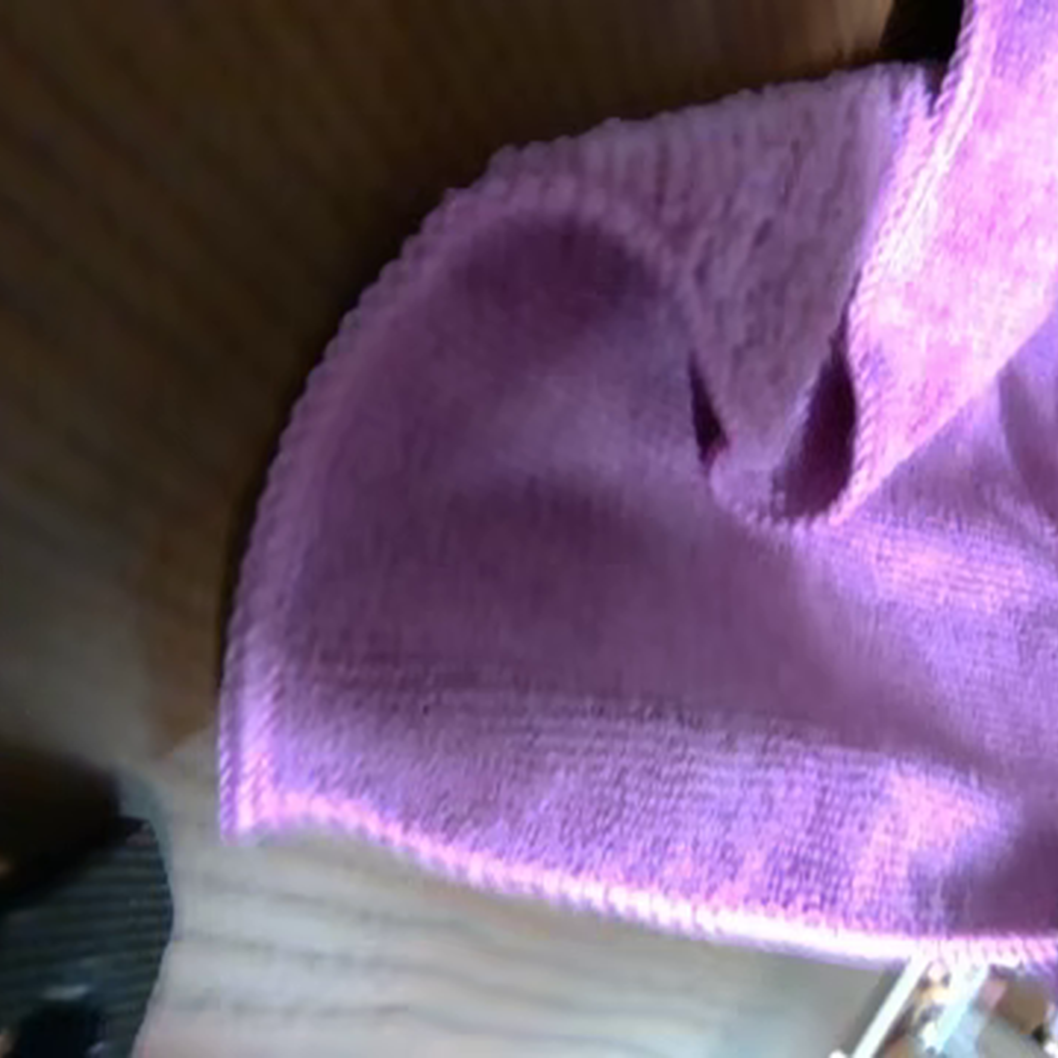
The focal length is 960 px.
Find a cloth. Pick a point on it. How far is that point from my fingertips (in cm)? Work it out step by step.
Where the fingertips would meet: pixel (595, 868), depth: about 9.5 cm
Cloth: pixel (868, 533), depth: about 15.3 cm
Ahead = object depth - fingertip depth = 15.3 - 9.5 = 5.8 cm
Right of the fingertips: about 4.3 cm
Down from the fingertips: about -3.3 cm
Straight-line distance = sqrt(ahead^2 + right^2 + down^2) = sqrt(5.8^2 + 4.3^2 + (-3.3)^2) = 7.9 cm
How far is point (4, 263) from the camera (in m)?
0.06
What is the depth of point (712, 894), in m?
0.11
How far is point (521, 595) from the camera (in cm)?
10.9
